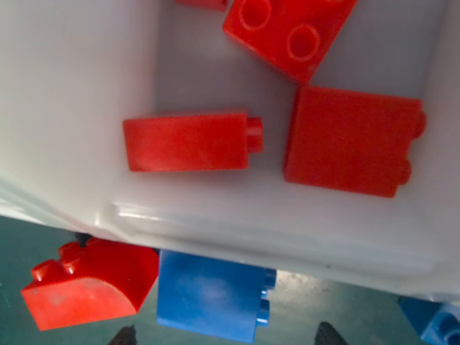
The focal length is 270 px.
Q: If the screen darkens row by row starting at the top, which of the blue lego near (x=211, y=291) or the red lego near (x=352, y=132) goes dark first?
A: the red lego
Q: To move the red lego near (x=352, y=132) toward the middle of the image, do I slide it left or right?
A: left
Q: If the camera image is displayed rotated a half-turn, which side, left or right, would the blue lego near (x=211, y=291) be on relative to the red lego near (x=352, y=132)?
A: right
